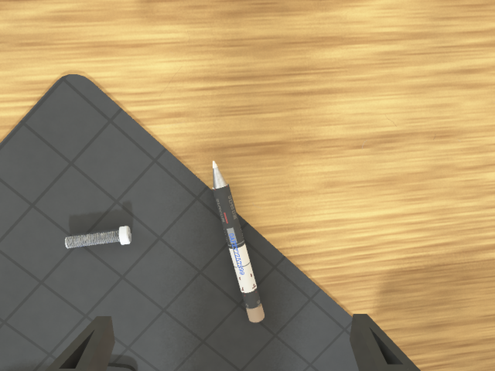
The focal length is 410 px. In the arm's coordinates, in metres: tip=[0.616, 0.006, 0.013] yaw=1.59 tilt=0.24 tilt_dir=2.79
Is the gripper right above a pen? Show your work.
Pen: pixel (237, 246)
Spot straight below the gripper: (220, 255)
Error right in the picture ≈ 0.007 m
Error up in the picture ≈ 0.008 m
Picture right, in the arm's axes = (cos(yaw), sin(yaw)) = (cos(1.59), sin(1.59)) = (-0.019, 1.000)
Picture up, in the arm's axes = (-sin(yaw), cos(yaw)) = (-1.000, -0.019)
Move = error right × picture right + error up × picture up = 0.007 × (-0.019, 1.000) + 0.008 × (-1.000, -0.019) = (-0.008, 0.007) m
Target = tip + move = (0.616, 0.006) + (-0.008, 0.007) = (0.608, 0.013) m
Distance to move = √((-0.008)² + 0.007²) = 0.011 m
Lined up (within 0.02 m)? 0.011 < 0.02, so yes
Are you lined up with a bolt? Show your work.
Bolt: pixel (100, 238)
Spot straight below the gripper: (220, 255)
Error right in the picture ≈ -0.062 m
Error up in the picture ≈ 0.013 m
Picture right, in the arm's axes = (cos(yaw), sin(yaw)) = (cos(1.59), sin(1.59)) = (-0.019, 1.000)
Picture up, in the arm's axes = (-sin(yaw), cos(yaw)) = (-1.000, -0.019)
Move = error right × picture right + error up × picture up = -0.062 × (-0.019, 1.000) + 0.013 × (-1.000, -0.019) = (-0.012, -0.062) m
Target = tip + move = (0.616, 0.006) + (-0.012, -0.062) = (0.604, -0.056) m
Distance to move = √((-0.012)² + (-0.062)²) = 0.063 m
Lined up (within 0.02 m)? 0.063 ≥ 0.02, so no
